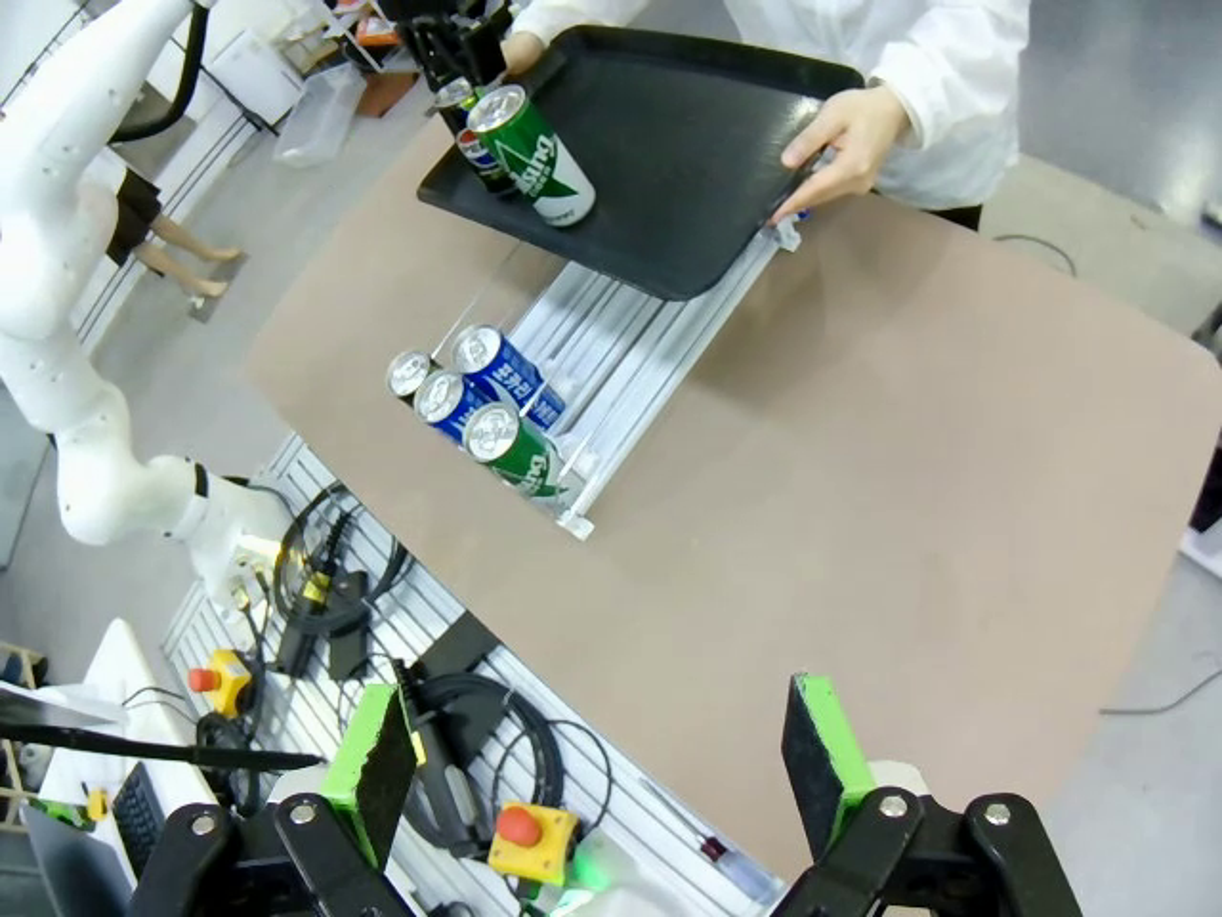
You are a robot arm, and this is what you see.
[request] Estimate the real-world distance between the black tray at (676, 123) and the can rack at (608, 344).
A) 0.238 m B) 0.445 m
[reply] A)
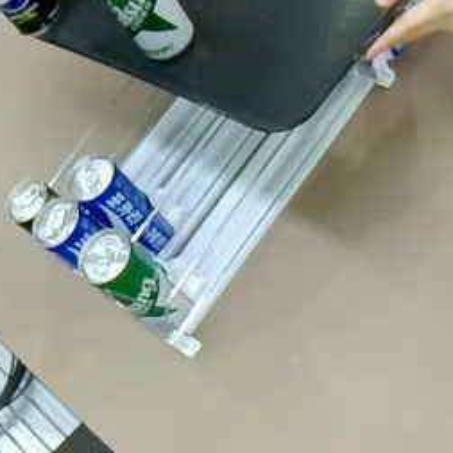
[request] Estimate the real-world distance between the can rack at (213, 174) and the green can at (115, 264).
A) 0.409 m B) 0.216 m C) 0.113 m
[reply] B)
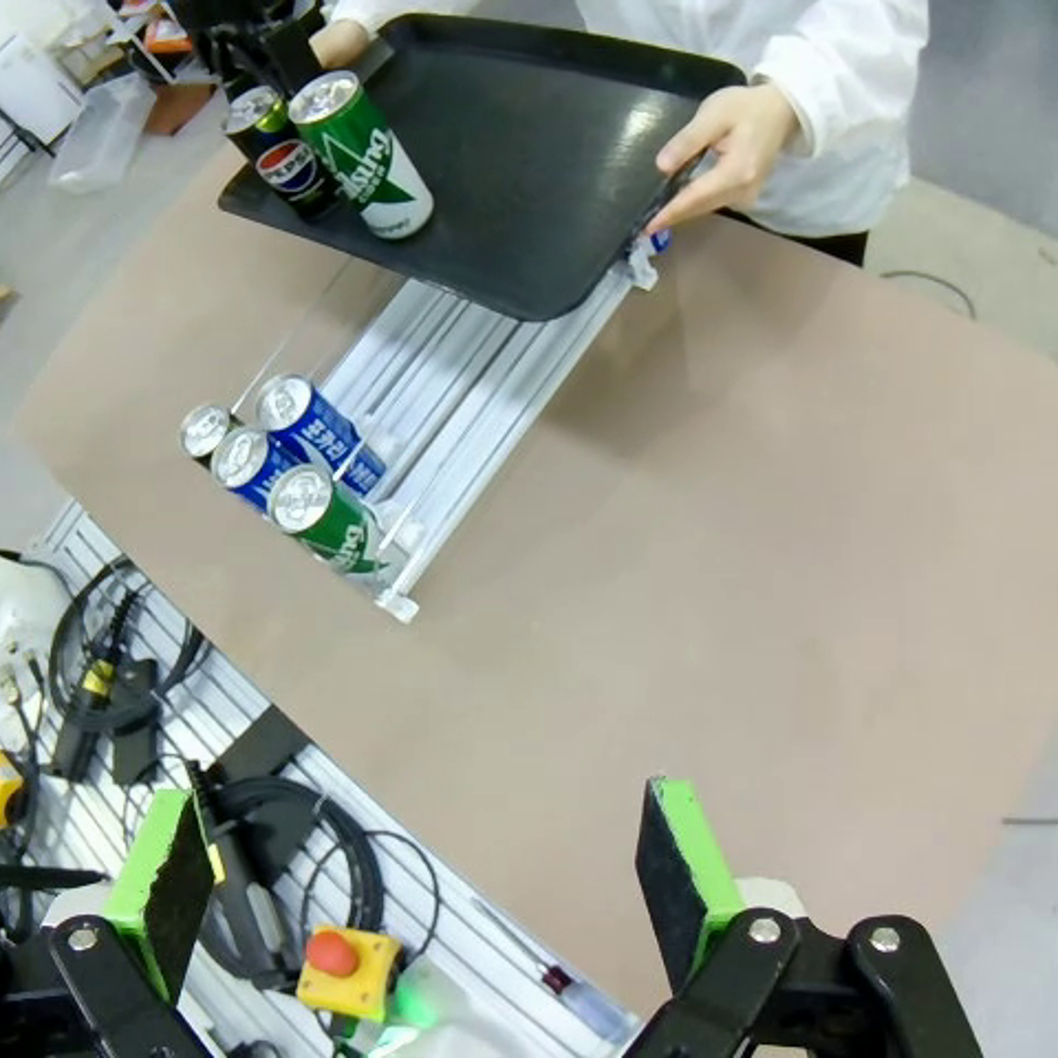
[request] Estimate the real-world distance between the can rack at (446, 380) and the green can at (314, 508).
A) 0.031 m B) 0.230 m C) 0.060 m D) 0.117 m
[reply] B)
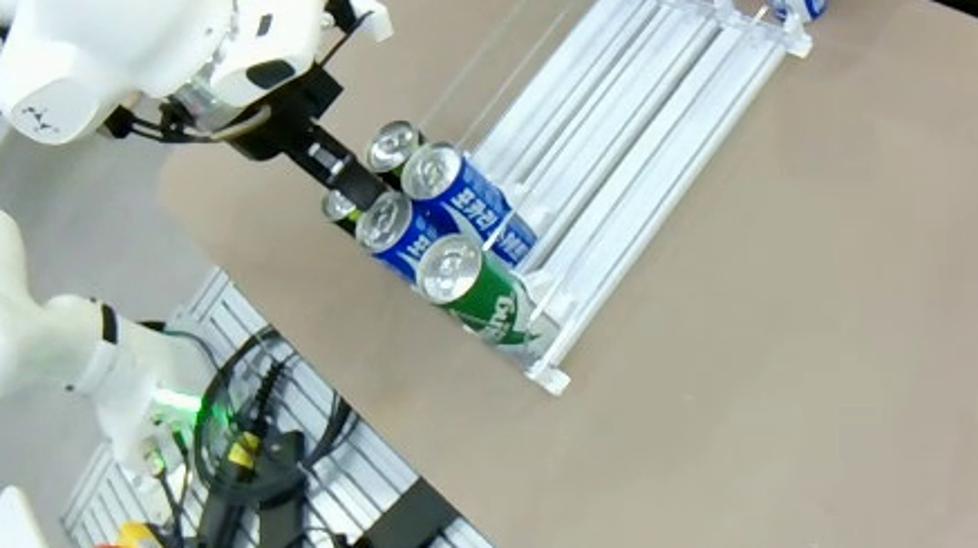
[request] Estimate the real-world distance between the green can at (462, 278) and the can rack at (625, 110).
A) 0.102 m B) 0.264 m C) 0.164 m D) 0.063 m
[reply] B)
